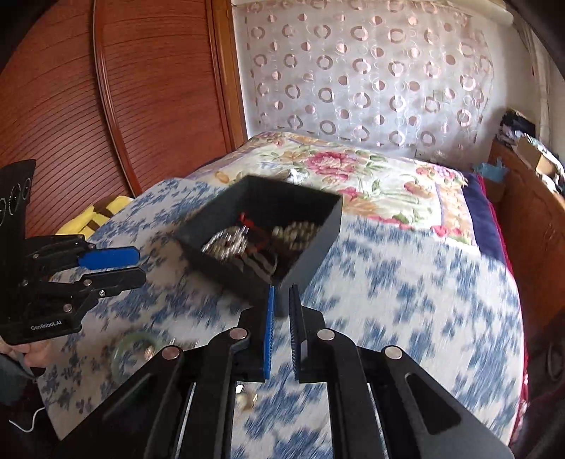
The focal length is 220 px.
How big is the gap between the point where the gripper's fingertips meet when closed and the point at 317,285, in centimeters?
8.7

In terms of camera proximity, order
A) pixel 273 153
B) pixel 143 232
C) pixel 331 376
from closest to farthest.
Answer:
pixel 331 376 → pixel 143 232 → pixel 273 153

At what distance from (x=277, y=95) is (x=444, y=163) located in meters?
1.704

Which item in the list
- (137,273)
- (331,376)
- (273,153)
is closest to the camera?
(331,376)

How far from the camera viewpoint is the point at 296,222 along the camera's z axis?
0.247m

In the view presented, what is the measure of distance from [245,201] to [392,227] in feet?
0.637

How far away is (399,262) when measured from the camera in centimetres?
21.5

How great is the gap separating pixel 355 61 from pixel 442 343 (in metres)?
2.013

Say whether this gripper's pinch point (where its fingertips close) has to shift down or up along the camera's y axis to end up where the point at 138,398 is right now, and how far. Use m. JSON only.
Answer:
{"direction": "down", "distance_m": 0.016}

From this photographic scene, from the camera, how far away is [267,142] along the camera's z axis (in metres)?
1.247

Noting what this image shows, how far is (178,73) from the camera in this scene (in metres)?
0.764

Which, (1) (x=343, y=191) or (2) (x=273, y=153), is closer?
(1) (x=343, y=191)

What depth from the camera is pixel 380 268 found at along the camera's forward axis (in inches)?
8.39

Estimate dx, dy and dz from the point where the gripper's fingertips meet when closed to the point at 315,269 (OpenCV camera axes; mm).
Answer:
(32, -6, 79)

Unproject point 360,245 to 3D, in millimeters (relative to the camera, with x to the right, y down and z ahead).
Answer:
(91, 8, 240)

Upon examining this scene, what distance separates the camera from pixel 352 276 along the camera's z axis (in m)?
0.211

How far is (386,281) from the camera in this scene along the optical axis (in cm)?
20.0

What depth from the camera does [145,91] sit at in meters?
0.661

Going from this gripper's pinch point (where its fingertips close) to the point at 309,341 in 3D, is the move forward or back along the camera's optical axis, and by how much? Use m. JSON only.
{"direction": "back", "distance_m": 0.050}

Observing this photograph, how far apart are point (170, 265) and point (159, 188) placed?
10.02 inches

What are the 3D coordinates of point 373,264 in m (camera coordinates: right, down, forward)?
(0.099, 0.028, 0.218)

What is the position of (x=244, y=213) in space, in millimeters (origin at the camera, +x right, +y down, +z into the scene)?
(-48, -33, 284)

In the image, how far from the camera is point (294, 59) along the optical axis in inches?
58.60

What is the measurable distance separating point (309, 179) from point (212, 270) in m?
0.831

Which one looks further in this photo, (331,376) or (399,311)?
(399,311)

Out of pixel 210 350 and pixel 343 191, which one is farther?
pixel 343 191

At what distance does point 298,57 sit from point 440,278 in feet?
6.912
